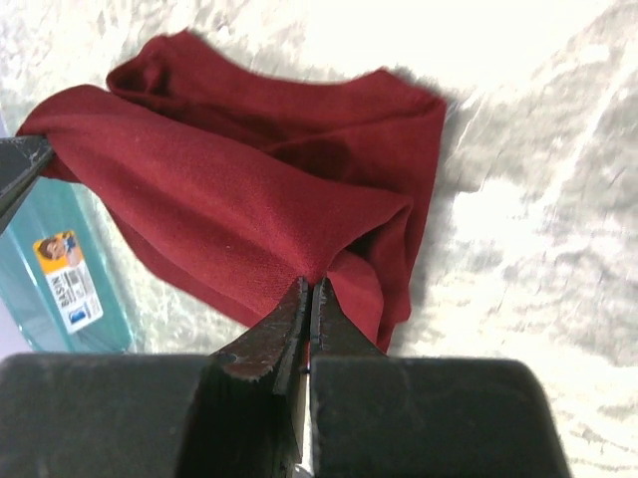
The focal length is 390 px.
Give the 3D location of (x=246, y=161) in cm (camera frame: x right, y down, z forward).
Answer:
(-3.8, -3.5, 18.4)

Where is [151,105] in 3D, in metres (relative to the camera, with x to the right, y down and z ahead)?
(-0.128, -0.096, 0.282)

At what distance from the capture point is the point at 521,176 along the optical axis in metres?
0.175

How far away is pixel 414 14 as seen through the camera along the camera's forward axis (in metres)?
0.175

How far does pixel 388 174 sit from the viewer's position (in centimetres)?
20.4

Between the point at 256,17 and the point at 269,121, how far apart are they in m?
0.059

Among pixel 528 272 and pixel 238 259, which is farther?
pixel 528 272

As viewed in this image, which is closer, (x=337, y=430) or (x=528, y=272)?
(x=337, y=430)

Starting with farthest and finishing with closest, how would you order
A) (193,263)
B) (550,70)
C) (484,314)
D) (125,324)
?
(125,324)
(484,314)
(193,263)
(550,70)

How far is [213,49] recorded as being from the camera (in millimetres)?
256

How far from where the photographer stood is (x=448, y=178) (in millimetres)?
196

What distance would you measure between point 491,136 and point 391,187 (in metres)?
0.054

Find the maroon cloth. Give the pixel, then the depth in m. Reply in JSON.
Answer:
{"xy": [249, 214], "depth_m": 0.165}

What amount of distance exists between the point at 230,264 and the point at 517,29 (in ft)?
0.498

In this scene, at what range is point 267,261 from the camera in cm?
16.1

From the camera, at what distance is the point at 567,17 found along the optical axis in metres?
0.144

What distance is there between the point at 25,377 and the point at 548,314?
0.211m

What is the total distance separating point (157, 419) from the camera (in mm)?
30
